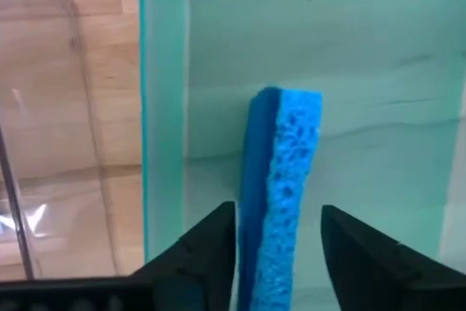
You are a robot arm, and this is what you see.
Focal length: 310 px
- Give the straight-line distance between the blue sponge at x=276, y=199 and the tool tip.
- My estimate: 28 mm.
